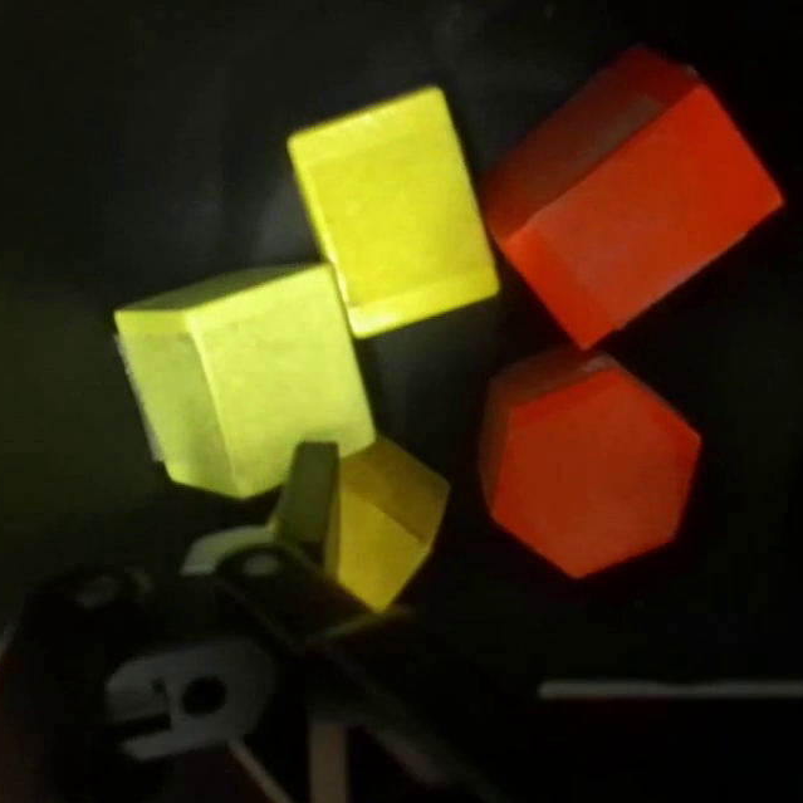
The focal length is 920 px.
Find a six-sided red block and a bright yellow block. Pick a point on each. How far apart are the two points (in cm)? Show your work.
Six-sided red block: pixel (595, 470), depth ≈ 16.7 cm
Bright yellow block: pixel (396, 211), depth ≈ 16.1 cm
Difference in the image plane ≈ 5.8 cm
Depth difference = 16.7 − 16.1 = 0.6 cm
Total distance = √(difference in the image plane² + depth difference²) = √(5.8² + 0.6²) = 5.8 cm
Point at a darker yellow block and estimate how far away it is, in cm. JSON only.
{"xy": [393, 520], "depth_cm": 16.8}
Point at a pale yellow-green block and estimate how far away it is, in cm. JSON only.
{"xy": [275, 383], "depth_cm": 16.1}
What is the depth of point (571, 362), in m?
0.174
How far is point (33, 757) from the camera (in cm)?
8.4
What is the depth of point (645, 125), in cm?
14.5
